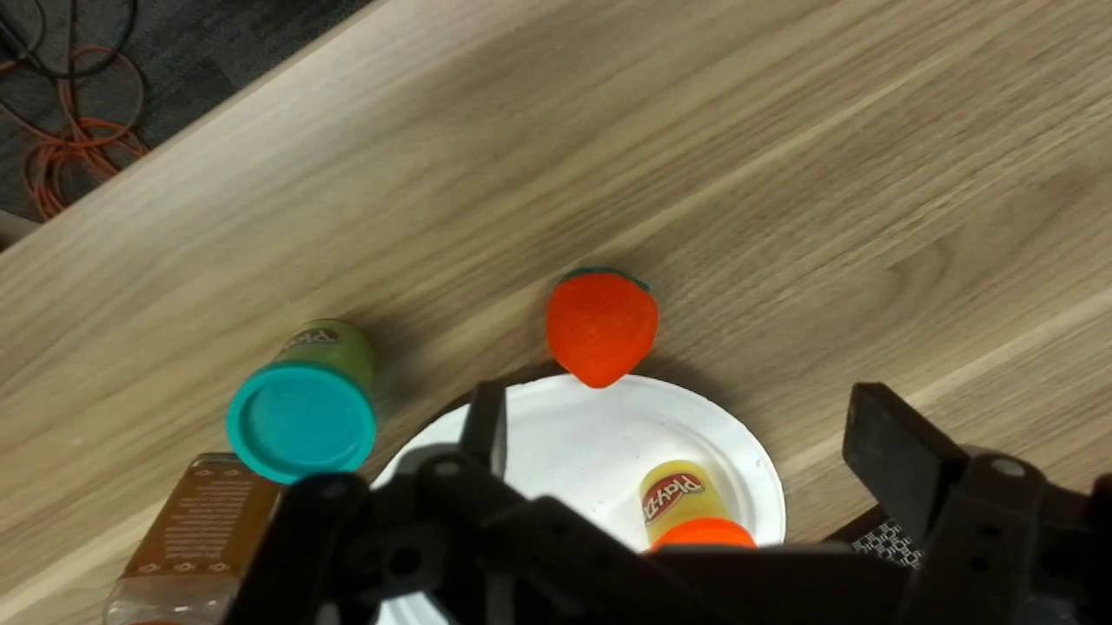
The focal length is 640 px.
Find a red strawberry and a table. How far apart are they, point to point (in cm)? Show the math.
Red strawberry: pixel (600, 328), depth ≈ 24.2 cm
Table: pixel (826, 130), depth ≈ 26.5 cm
Difference across the image ≈ 12.6 cm
Depth difference = 26.5 − 24.2 = 2.3 cm
Straight-line distance = √(difference across the image² + depth difference²) = √(12.6² + 2.3²) = 12.8 cm
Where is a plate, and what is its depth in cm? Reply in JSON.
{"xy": [573, 451], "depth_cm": 31.4}
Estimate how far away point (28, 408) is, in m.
0.268
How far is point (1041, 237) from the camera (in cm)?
30.2
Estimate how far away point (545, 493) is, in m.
0.323
